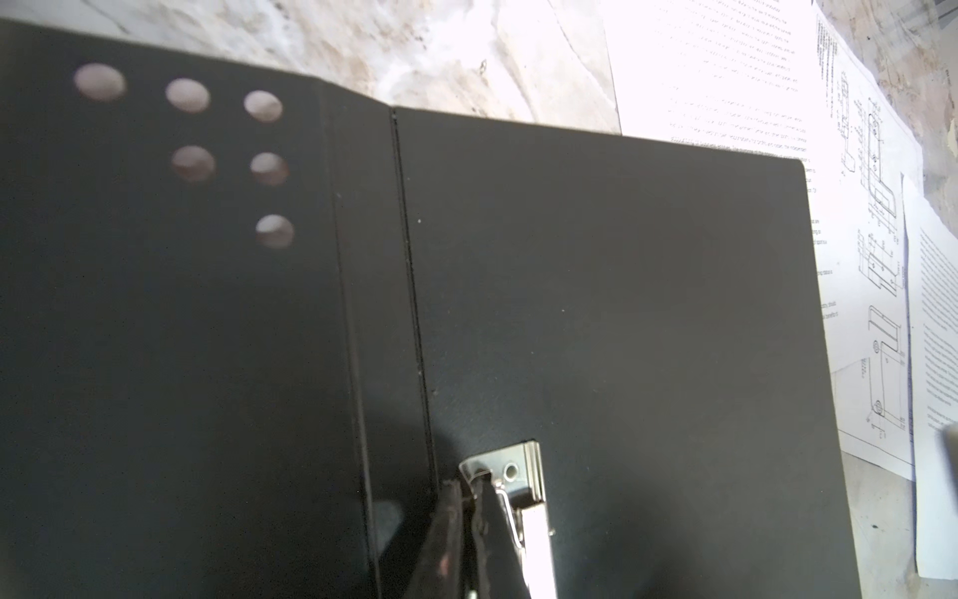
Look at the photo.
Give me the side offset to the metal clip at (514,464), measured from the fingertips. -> right: 14 millimetres
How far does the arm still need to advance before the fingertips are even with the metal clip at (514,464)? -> approx. 14 millimetres
